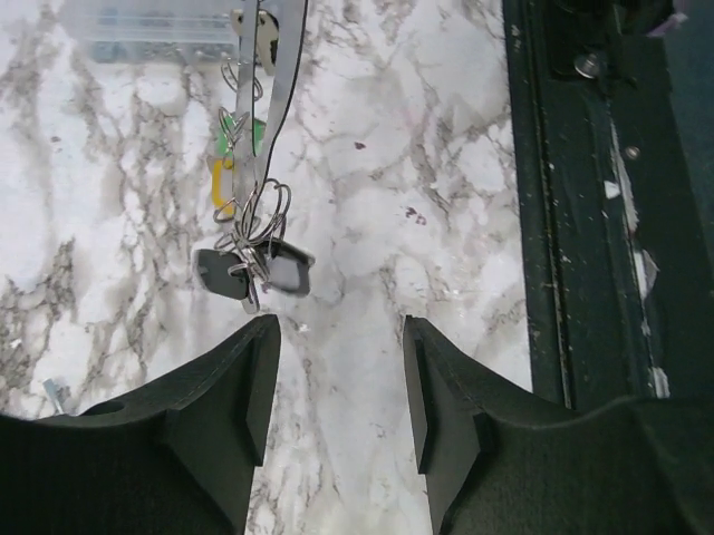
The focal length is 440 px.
How far is it, along the gripper's heading, from the fingertips to the black key at pixel (279, 261)? -> 2.8 centimeters
L/R offset to the black key at pixel (279, 261) from the tips? -> Left by 2.4 centimeters
